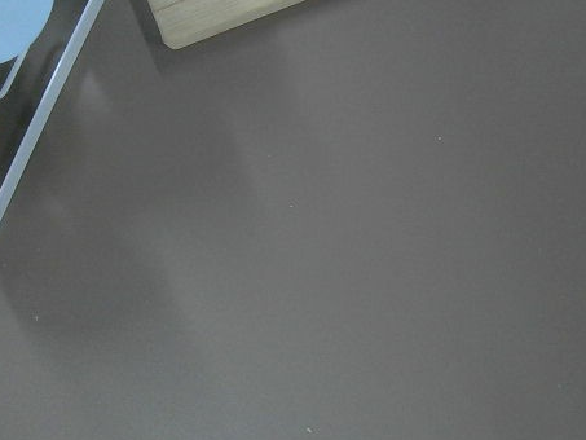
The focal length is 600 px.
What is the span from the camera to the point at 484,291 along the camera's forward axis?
367 millimetres

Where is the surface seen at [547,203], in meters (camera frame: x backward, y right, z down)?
(-0.359, 0.156, -0.010)

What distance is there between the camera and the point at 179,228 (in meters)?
0.38

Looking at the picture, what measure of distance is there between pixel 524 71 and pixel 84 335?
1.045 feet

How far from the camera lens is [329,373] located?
0.38m

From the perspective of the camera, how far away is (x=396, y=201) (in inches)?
14.45

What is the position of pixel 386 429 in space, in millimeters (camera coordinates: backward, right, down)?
(-381, 59, 133)

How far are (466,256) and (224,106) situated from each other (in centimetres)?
17.5

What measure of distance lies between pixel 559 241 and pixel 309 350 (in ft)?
0.56

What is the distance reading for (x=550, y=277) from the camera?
0.36 meters

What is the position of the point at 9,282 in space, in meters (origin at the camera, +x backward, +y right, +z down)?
(-0.394, -0.178, 0.040)

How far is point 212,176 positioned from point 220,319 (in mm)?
90

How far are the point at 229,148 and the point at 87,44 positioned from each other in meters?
0.11

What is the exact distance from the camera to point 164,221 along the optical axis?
1.252 ft

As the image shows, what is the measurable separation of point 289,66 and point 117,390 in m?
0.23

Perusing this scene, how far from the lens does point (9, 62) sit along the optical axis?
376 millimetres

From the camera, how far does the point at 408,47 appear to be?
358 mm

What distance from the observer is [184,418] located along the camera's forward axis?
0.39 m
